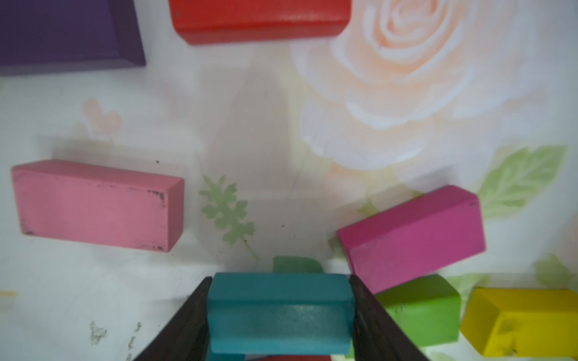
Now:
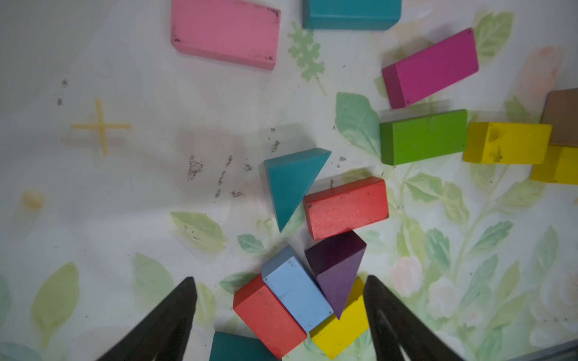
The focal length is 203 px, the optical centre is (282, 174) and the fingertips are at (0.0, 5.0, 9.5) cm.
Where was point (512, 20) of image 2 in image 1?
[561, 156]
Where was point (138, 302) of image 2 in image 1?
out of view
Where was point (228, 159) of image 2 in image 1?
[137, 325]
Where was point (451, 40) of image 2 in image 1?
[442, 213]
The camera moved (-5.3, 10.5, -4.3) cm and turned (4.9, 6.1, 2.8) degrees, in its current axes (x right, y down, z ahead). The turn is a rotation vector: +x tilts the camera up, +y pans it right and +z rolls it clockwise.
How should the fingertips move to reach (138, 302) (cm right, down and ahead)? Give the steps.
Match in image 1: out of view, so can't triangulate
Depth ~ 15.2 cm
Right of the camera ~ -10.8 cm
Down from the camera ~ 9.0 cm
From the fingertips = (right, down, depth) - fingertips = (-10.8, 9.0, 15.2) - (0.0, 5.0, 9.5) = (-10.8, 4.0, 5.7) cm
Would the fingertips close on that exact spot? no
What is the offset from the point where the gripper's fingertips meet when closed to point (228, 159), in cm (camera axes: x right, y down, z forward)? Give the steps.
Match in image 1: (137, 325)
Lens distortion: small
Corrected for the turn = (137, 325) rotated by (-4.9, -6.1, -2.8) degrees = (98, 379)
Disparity in y = 379 - 159 = 220 px
Pixels from centre = 379 - 174 = 205 px
Depth = (focal length * move down - pixels from centre * move ahead) / disparity = (203 * 10.5 - 205 * (-4.3)) / 220 = (2131.5 - (-881.5)) / 220 = 3013 / 220 = 13.7 cm
Right of the camera = (x - centre x) * depth / focal length = (228 - 282) * 13.7 / 203 = -3.6 cm
Down from the camera = (y - centre y) * depth / focal length = (159 - 174) * 13.7 / 203 = -1.0 cm
From the fingertips = (right, down, depth) - fingertips = (-3.6, -1.0, 13.7) - (0.0, 5.0, 9.5) = (-3.6, -6.0, 4.2) cm
Would the fingertips close on that exact spot? no
